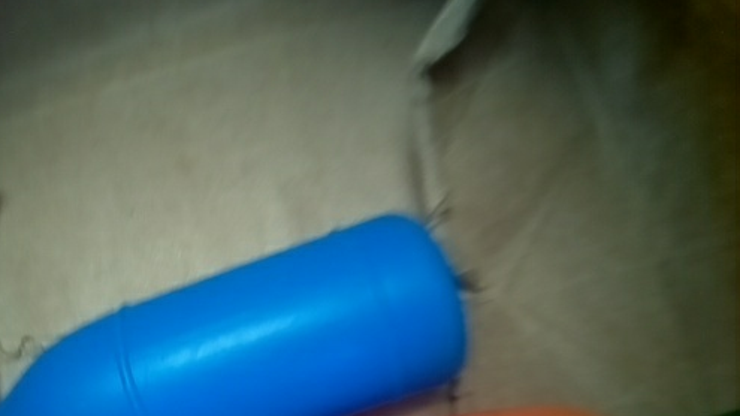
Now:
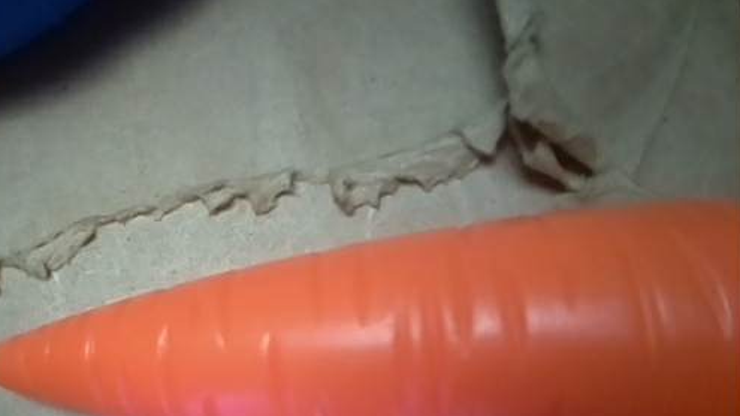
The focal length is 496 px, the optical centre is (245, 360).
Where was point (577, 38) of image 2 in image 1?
[476, 201]
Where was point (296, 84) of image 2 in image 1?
[298, 229]
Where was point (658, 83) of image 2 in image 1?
[526, 230]
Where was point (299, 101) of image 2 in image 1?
[299, 240]
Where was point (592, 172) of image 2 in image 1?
[476, 292]
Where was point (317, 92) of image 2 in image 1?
[311, 235]
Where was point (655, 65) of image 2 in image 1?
[526, 217]
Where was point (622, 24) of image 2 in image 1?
[508, 189]
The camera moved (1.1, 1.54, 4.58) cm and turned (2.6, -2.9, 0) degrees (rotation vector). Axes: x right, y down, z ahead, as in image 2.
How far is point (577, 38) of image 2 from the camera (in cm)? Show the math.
In image 1: (476, 201)
Lens distortion: too large to triangulate
Estimated depth ≈ 6.7 cm
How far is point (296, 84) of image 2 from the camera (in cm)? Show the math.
In image 1: (298, 229)
Lens distortion: small
With the camera's turn undone = (298, 229) rotated by (-2.6, 2.9, 0) degrees = (323, 252)
Disparity in y = 252 - 84 = 168 px
Pixels from centre = 252 - 360 = -108 px
Depth = (focal length × move down - pixels from centre × move ahead) / disparity = (496 × 1.54 - (-108) × 4.58) / 168 = (763.84 - (-494.64)) / 168 = 1258.48 / 168 = 7.5 cm
